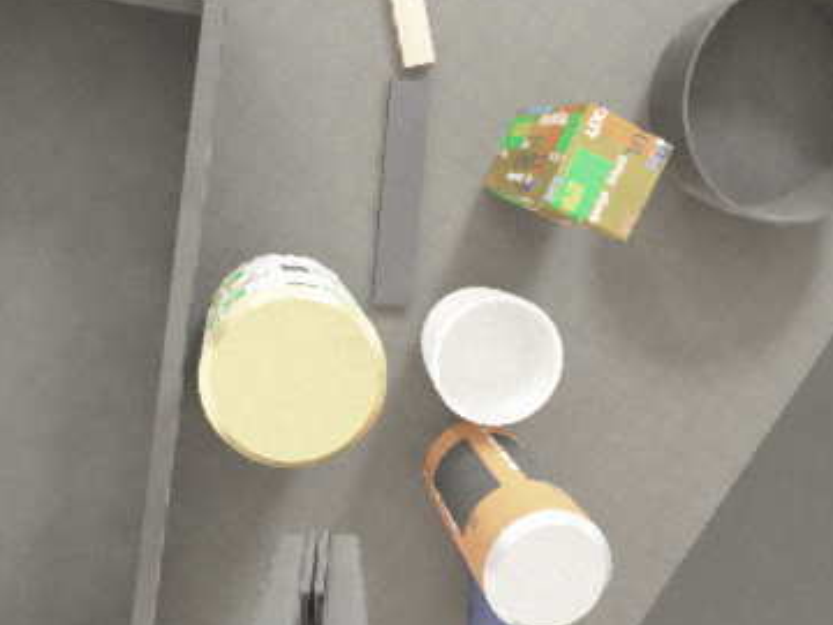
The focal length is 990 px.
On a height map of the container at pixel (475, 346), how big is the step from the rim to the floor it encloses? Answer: 0.04 m.
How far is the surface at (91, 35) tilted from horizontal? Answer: 0 deg.
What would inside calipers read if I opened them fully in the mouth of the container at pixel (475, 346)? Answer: 0.06 m.
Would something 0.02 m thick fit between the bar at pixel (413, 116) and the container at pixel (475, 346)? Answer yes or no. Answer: No.
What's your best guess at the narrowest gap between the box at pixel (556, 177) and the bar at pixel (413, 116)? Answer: 0.03 m.
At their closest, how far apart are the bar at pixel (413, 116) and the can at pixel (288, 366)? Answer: 0.01 m.
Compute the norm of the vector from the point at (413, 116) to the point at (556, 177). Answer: 0.11 m.
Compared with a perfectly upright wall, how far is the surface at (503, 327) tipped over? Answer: 90 deg.
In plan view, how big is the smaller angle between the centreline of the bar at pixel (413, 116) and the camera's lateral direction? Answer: 85 deg.
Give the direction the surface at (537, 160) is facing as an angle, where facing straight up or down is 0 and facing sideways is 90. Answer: 90 deg.
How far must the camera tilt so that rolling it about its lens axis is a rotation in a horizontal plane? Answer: 15 deg.
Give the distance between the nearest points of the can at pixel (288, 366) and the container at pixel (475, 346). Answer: 0.03 m.
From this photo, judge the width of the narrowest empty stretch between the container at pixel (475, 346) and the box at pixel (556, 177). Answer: 0.04 m.
